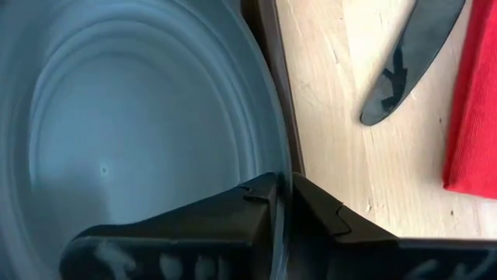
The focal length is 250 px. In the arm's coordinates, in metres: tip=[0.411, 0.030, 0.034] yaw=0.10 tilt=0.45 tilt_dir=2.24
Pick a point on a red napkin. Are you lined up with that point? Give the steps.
Red napkin: at (470, 168)
Where the gripper would land: (284, 177)
Offset right in the image ≈ 0.089 m
Offset up in the image ≈ 0.007 m
Image right, in the arm's axes = (cos(yaw), sin(yaw)) = (cos(0.10), sin(0.10)) = (0.995, 0.100)
Image up, in the arm's axes = (-sin(yaw), cos(yaw)) = (-0.100, 0.995)
Move = offset right * image right + offset up * image up = 0.089 * (0.995, 0.100) + 0.007 * (-0.100, 0.995) = (0.088, 0.016) m
New position = tip + move = (0.411, 0.030) + (0.088, 0.016) = (0.499, 0.046) m
Distance to move = sqrt(0.088^2 + 0.016^2) = 0.089 m
Lined up (within 0.02 m)? 0.089 >= 0.02, so no
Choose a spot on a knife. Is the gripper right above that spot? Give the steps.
Knife: at (433, 15)
Where the gripper would land: (284, 177)
Offset right in the image ≈ 0.076 m
Offset up in the image ≈ 0.083 m
Image right, in the arm's axes = (cos(yaw), sin(yaw)) = (cos(0.10), sin(0.10)) = (0.995, 0.100)
Image up, in the arm's axes = (-sin(yaw), cos(yaw)) = (-0.100, 0.995)
Move = offset right * image right + offset up * image up = 0.076 * (0.995, 0.100) + 0.083 * (-0.100, 0.995) = (0.067, 0.090) m
New position = tip + move = (0.411, 0.030) + (0.067, 0.090) = (0.478, 0.120) m
Distance to move = sqrt(0.067^2 + 0.090^2) = 0.112 m
Lined up (within 0.02 m)? 0.112 >= 0.02, so no
